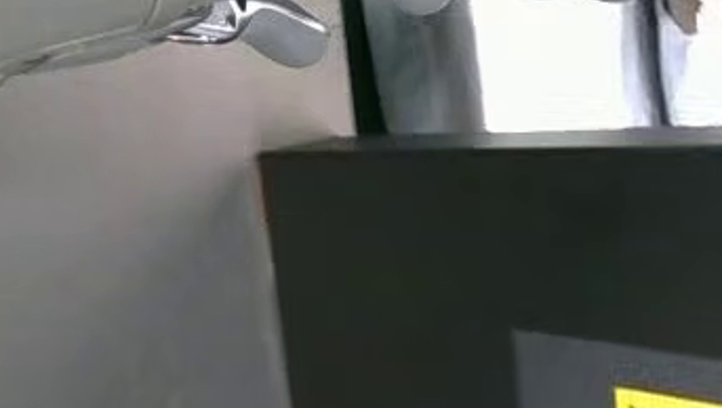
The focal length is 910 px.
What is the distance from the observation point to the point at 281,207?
0.934ft

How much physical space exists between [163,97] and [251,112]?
34 millimetres

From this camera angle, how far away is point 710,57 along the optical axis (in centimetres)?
39.2

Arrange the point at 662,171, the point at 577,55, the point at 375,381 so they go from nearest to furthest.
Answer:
the point at 662,171 < the point at 375,381 < the point at 577,55

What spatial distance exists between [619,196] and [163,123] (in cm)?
12.9

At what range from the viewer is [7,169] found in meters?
0.225

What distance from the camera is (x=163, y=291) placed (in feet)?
0.857

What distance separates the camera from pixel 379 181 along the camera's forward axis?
25.4 cm

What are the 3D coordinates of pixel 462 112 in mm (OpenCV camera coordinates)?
(39, -35, 343)

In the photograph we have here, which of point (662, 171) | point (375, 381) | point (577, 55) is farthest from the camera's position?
point (577, 55)

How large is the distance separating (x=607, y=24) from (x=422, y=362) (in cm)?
19.8

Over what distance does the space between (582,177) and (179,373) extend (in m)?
0.131

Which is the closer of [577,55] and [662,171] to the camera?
[662,171]

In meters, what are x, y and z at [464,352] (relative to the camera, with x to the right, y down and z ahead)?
(0.028, 0.040, 0.244)

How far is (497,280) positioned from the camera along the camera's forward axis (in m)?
0.232

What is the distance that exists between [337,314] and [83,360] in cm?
7.4

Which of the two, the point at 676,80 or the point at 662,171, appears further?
the point at 676,80

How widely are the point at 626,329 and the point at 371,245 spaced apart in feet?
0.263

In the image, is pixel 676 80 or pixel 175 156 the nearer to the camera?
pixel 175 156

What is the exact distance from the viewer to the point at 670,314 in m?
0.200

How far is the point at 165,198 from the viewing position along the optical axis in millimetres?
261

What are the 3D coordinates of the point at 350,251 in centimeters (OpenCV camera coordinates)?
(-0.3, 1.4, 26.7)

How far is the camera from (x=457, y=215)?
23.7 cm
